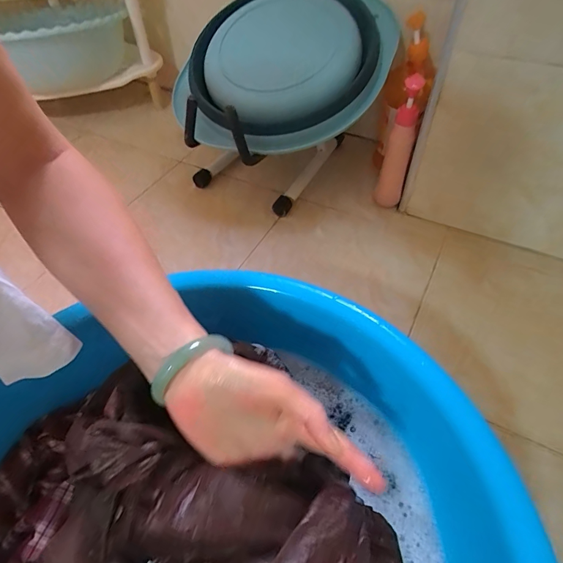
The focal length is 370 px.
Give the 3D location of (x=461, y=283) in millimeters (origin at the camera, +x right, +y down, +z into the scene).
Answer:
(294, 3, 608)

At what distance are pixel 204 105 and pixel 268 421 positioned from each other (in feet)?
1.845

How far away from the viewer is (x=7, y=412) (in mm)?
363

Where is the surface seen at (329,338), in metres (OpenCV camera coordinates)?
(0.050, 0.060, 0.389)

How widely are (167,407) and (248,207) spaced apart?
1.777 ft

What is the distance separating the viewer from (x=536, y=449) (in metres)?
0.445

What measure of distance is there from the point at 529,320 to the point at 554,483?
0.225m

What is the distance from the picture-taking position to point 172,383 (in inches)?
10.43

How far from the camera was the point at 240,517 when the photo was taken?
0.257 m

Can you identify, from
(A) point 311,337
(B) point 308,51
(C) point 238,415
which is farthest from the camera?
(B) point 308,51

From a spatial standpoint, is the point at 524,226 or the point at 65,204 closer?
the point at 65,204

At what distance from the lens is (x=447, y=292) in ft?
1.941

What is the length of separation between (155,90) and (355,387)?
931 millimetres

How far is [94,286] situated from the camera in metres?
0.281

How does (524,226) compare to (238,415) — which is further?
(524,226)

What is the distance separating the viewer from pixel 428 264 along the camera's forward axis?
2.076ft

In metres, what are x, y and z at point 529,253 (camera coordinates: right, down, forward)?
(0.426, -0.049, 0.640)

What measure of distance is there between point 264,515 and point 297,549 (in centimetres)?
3.3

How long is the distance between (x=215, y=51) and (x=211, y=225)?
30.4 cm

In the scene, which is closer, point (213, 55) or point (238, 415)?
point (238, 415)

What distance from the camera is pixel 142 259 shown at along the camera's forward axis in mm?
294

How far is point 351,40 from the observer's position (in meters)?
0.619

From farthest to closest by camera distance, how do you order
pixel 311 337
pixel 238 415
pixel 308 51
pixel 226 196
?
pixel 226 196 → pixel 308 51 → pixel 311 337 → pixel 238 415
